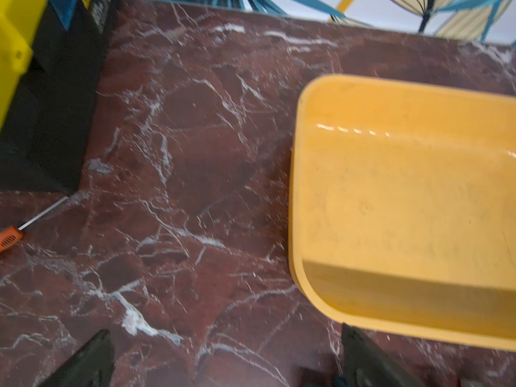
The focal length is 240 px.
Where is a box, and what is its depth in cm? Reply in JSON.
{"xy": [425, 209], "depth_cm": 30.5}
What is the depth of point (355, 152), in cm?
32.5
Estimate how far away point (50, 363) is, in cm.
24.5
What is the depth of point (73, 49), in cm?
27.2
